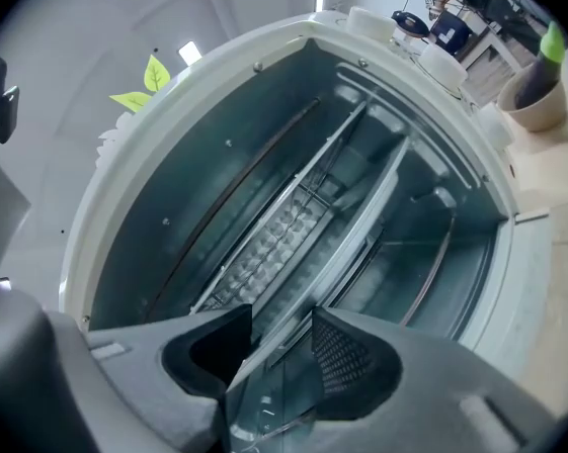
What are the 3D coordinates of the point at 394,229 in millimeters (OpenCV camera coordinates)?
(171, 3, 208)

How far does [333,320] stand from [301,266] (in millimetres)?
227

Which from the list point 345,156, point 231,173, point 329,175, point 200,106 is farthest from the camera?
point 329,175

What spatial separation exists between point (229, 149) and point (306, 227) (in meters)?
0.225

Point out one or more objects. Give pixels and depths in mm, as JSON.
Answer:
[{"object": "metal baking tray", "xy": [276, 234], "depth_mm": 299}, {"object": "rack", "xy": [318, 192], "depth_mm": 293}]

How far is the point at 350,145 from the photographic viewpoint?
0.145 metres

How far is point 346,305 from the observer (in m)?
0.232

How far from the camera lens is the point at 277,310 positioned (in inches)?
11.04

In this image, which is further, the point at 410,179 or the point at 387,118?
the point at 410,179

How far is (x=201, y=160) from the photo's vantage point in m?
0.085

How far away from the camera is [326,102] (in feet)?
0.380

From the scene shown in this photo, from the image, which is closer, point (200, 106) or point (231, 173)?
point (200, 106)

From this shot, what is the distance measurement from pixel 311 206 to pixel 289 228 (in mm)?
62

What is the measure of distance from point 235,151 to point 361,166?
0.138m

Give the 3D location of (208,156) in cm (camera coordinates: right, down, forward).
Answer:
(-4.8, -4.5, 8.7)

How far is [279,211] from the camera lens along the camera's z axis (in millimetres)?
302

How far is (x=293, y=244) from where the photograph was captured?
0.297 metres

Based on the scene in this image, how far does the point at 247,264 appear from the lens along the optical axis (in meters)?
0.295
